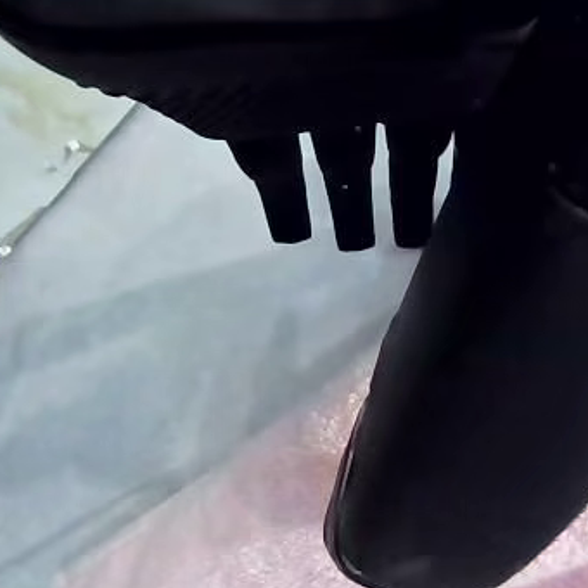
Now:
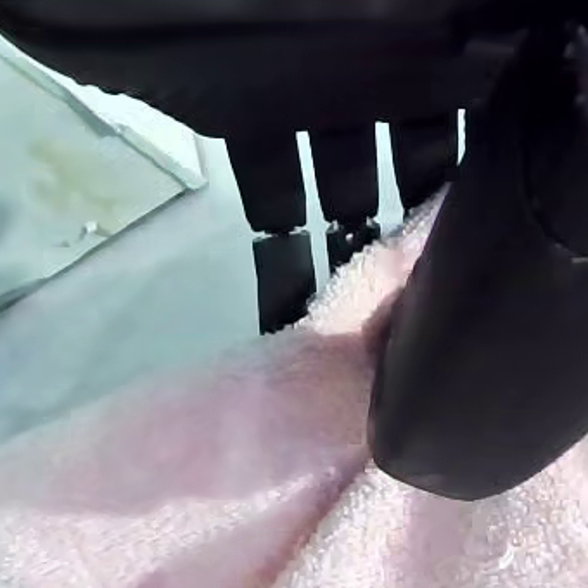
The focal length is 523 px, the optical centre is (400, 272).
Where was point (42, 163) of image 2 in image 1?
[8, 90]
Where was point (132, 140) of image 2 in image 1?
hidden
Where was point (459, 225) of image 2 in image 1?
on the gripper
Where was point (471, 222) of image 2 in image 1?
on the gripper
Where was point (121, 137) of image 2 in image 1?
hidden
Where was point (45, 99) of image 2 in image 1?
out of view
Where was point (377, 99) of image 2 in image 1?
on the gripper
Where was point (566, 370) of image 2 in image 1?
on the gripper
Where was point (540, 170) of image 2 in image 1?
on the gripper
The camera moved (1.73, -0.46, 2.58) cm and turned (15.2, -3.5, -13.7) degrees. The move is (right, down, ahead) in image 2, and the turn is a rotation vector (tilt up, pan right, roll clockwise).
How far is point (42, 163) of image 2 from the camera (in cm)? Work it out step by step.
Same point in image 1: (8, 90)
Lens distortion: small
Without the rotation = (8, 90) rotated by (-15.2, 3.5, 13.7) degrees = (113, 165)
Parallax in x = 113 - 42 = 71 px
Pixels from centre = 113 - 400 = -287 px
Depth = (focal length * move right - pixels from centre * move ahead) / parallax = (523 * 1.73 - (-287) * 2.58) / 71 = (904.79 - (-740.46)) / 71 = 1645.25 / 71 = 23.2 cm
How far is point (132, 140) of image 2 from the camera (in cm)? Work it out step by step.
Same point in image 1: hidden, so can't triangulate
Depth by eye: about 24.8 cm
